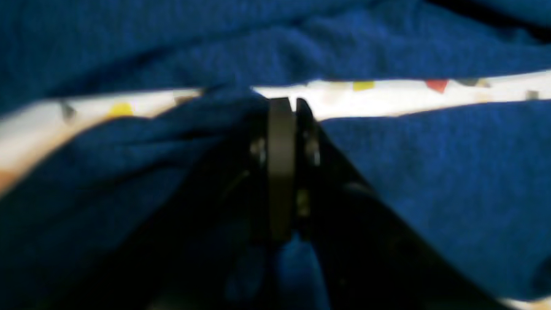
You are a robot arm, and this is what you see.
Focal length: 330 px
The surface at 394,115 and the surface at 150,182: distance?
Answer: ~8.8 centimeters
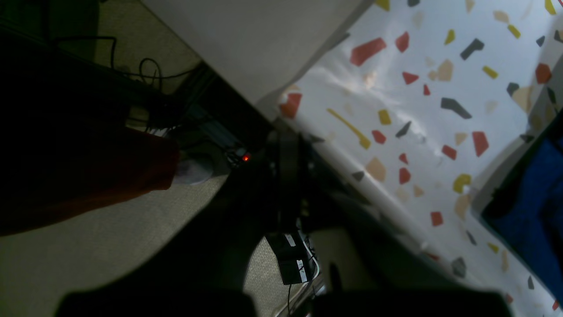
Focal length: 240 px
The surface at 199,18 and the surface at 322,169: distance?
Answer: ~12.4 centimeters
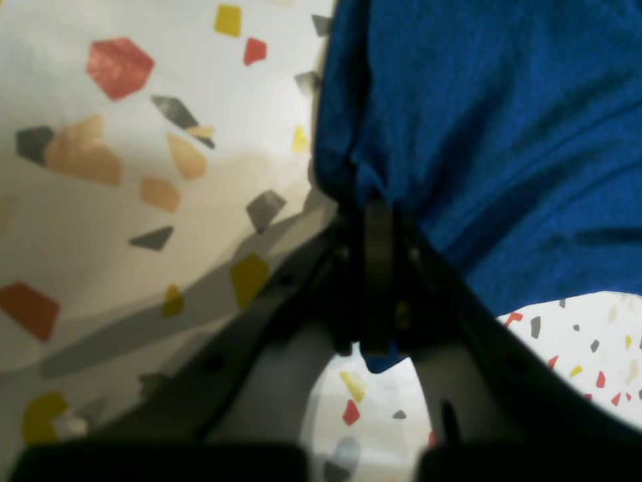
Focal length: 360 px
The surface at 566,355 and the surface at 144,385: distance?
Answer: ~17.6 centimeters
